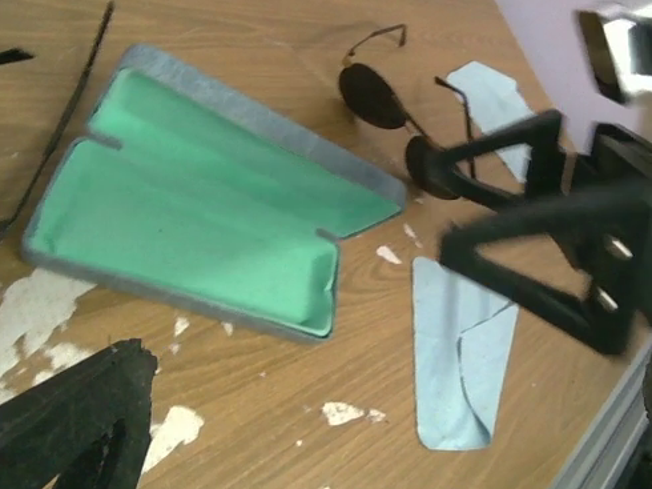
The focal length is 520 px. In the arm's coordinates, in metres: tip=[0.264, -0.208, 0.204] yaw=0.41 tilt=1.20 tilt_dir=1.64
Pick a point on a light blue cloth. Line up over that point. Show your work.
Light blue cloth: at (463, 321)
Where the gripper would land: (95, 478)
Offset right in the picture ≈ 0.230 m
Offset up in the picture ≈ 0.123 m
Picture right, in the arm's axes = (cos(yaw), sin(yaw)) = (cos(0.41), sin(0.41)) = (0.917, 0.399)
Picture up, in the arm's axes = (-sin(yaw), cos(yaw)) = (-0.399, 0.917)
Move = offset right × picture right + offset up × picture up = 0.230 × (0.917, 0.399) + 0.123 × (-0.399, 0.917) = (0.162, 0.205) m
Target = tip + move = (0.264, -0.208) + (0.162, 0.205) = (0.426, -0.003) m
Distance to move = √(0.162² + 0.205²) = 0.261 m
Lined up already (within 0.02 m)? 0.261 ≥ 0.02, so no
